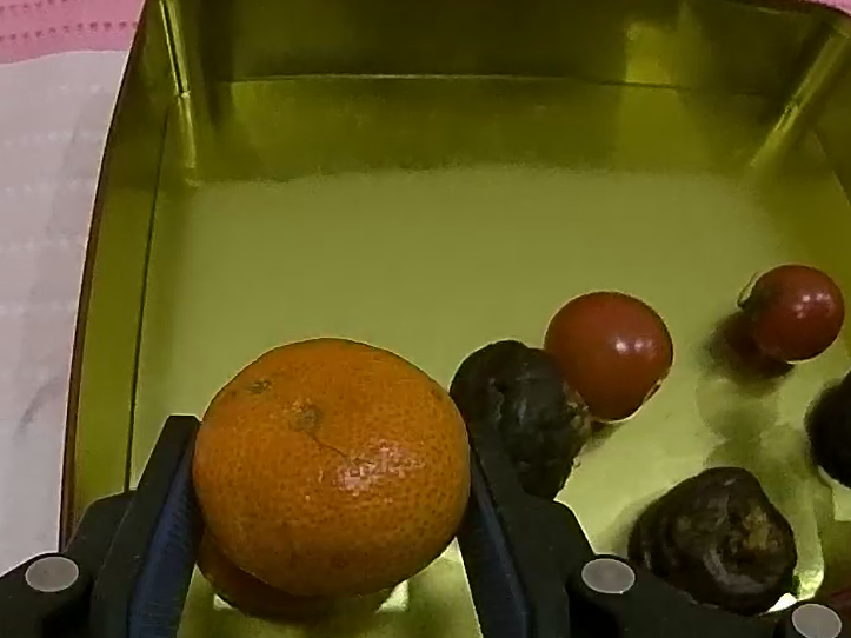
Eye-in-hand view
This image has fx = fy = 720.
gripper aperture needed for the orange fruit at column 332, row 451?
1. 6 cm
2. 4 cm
2.

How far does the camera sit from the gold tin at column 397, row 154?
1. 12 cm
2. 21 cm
2.

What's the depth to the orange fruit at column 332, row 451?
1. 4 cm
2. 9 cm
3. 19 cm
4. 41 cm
2.

